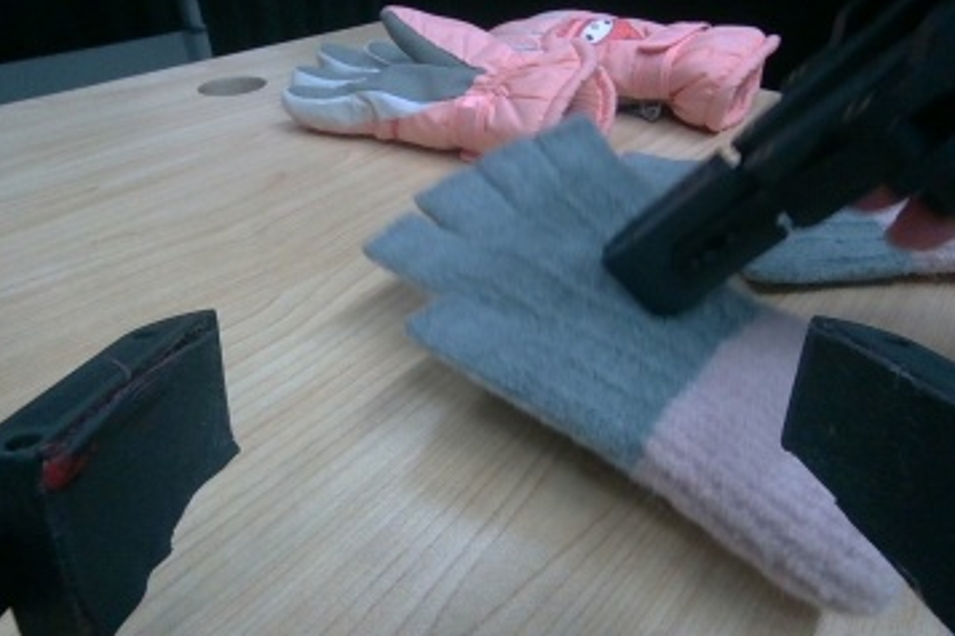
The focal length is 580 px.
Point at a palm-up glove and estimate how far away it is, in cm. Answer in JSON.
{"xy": [662, 388], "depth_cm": 15.1}
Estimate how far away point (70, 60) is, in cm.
135.6
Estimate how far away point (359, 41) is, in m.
0.53
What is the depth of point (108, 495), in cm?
6.5
